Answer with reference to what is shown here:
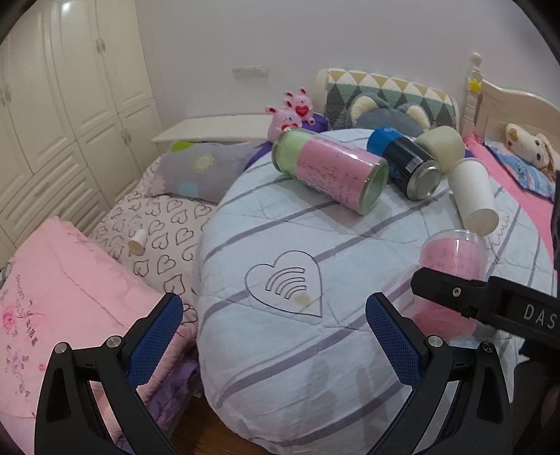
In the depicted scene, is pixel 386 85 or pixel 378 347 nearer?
pixel 378 347

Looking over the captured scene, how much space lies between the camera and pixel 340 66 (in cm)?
94.6

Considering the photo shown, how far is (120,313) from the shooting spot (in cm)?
38.4

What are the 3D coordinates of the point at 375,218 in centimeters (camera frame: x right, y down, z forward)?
(10.8, -1.1, 23.6)

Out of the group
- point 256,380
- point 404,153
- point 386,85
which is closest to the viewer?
point 256,380

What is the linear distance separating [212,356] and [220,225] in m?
0.141

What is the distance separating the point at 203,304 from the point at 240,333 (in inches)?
1.97

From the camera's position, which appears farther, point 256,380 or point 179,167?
point 179,167

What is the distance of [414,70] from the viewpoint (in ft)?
2.574

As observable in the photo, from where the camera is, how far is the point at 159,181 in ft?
3.478

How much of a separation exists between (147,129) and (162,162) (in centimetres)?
79.4

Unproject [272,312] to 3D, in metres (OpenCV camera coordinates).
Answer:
(-0.006, 0.067, 0.166)

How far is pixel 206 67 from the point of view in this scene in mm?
1176

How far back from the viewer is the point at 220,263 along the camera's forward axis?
0.205 meters

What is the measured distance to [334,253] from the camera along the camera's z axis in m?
0.204

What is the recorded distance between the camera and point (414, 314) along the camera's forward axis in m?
0.134

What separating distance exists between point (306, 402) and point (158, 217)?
3.395 feet

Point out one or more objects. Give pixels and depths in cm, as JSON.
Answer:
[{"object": "striped quilt", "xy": [349, 245], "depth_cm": 21.0}]
